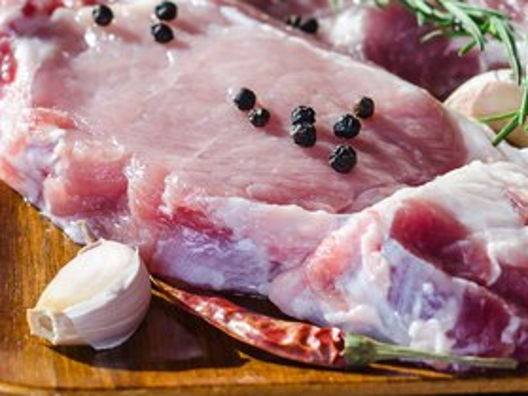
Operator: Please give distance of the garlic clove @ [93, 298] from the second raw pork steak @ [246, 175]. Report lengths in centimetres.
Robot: ~5.0cm
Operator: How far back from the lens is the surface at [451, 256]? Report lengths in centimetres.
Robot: ~64.0cm
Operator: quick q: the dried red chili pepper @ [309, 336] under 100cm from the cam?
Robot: yes
